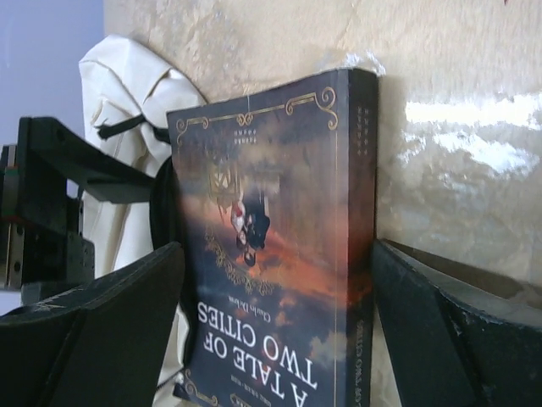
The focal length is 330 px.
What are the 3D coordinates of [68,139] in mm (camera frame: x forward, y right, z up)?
(204, -130, 43)

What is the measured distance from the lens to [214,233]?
0.673 feet

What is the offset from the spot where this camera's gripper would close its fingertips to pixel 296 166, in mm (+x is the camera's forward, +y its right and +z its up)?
(2, 10, 37)

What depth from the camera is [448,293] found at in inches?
3.35

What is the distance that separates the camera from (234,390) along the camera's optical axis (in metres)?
0.20

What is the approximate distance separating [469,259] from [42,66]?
0.59 meters

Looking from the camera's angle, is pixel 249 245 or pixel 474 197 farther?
pixel 249 245

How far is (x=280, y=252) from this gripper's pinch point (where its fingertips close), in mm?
17

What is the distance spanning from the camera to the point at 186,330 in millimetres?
227

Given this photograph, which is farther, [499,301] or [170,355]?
[170,355]

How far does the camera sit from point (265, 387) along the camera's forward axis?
0.18 metres

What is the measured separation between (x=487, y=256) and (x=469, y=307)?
5.2 centimetres

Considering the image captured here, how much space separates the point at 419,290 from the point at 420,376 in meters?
0.03

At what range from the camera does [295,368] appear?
0.539 ft

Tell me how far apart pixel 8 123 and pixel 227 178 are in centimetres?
46.4

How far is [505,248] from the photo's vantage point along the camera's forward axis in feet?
0.37

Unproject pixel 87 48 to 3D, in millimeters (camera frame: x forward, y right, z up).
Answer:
(507, -293, 246)

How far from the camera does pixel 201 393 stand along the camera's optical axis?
9.11 inches

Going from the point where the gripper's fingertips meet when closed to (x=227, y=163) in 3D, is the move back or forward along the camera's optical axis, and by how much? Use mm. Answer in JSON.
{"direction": "forward", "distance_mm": 40}

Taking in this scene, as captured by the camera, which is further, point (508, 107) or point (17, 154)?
point (17, 154)

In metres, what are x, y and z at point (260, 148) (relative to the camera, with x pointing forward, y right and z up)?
(0.168, -0.009, 0.030)

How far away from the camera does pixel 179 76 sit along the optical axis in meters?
0.28

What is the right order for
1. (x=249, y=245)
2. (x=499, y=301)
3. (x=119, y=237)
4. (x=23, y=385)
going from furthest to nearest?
(x=119, y=237)
(x=249, y=245)
(x=499, y=301)
(x=23, y=385)

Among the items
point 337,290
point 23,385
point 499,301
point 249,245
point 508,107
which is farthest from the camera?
point 249,245

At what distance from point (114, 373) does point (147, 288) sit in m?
0.03

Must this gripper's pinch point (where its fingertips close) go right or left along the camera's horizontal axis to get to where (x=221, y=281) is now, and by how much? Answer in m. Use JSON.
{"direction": "left", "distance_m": 0.033}

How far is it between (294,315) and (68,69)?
53.7cm
